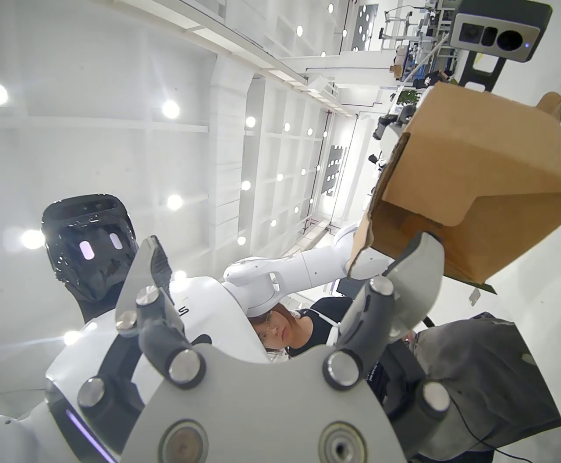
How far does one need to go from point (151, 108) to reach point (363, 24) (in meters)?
6.02

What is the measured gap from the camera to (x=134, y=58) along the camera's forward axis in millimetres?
3017

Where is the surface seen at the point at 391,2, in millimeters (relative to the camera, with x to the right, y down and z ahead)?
(2964, -5369, 4524)

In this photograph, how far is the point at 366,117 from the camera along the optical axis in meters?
6.10

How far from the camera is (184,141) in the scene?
3975 mm

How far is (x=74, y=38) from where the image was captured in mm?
2458

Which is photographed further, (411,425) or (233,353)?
(233,353)

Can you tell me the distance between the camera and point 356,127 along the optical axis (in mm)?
6285

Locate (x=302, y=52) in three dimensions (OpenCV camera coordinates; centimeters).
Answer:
(78.3, -418.3, 494.3)

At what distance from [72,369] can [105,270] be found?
0.20 m

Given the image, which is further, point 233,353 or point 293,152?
point 293,152

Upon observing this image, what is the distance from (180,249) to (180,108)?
2.81m

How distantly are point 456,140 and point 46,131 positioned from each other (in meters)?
4.16

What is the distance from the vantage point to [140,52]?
9.981 ft

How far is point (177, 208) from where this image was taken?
4279 mm

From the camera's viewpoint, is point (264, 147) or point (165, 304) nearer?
point (165, 304)

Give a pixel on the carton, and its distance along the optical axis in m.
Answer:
(473, 176), 0.098 m

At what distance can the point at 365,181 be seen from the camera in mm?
6371
